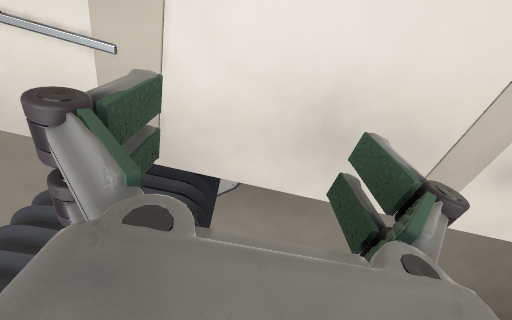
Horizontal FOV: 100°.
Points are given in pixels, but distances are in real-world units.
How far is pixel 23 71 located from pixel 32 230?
8.22 inches

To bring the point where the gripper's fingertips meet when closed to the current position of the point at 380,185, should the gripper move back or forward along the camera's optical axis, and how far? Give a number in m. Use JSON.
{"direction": "back", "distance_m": 0.026}

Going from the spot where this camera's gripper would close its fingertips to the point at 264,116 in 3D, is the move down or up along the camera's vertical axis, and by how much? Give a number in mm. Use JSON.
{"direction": "up", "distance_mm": 53}

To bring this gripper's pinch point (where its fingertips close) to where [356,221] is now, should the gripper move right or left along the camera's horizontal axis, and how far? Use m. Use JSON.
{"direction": "right", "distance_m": 0.052}

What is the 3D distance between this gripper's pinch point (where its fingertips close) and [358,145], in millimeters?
59

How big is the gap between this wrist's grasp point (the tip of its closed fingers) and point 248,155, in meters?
0.217

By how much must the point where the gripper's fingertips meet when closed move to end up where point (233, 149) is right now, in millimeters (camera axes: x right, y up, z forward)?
(-37, 7, 211)

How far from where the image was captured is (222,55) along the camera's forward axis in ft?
0.873

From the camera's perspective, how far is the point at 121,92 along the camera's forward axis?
0.258 feet

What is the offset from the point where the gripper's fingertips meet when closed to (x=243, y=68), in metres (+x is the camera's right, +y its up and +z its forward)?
(-0.017, 0.107, 0.145)

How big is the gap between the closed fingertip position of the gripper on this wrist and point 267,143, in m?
0.206

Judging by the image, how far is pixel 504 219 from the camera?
1.398ft

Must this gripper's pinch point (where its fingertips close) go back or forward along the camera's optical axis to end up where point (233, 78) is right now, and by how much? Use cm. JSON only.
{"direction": "forward", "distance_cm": 15.2}

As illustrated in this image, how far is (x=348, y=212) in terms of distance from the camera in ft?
0.399

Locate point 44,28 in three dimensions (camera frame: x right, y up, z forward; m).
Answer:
(-0.240, 0.150, 0.245)

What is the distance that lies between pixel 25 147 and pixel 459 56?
184.9cm

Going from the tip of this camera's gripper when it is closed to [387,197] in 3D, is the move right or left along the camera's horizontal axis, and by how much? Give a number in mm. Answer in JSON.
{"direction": "right", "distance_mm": 58}

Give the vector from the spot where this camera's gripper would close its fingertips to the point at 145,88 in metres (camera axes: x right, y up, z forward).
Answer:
(-0.049, 0.021, -0.036)

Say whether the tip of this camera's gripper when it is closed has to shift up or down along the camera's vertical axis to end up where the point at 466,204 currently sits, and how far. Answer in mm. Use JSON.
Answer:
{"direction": "down", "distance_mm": 26}

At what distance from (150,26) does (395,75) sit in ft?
1.002
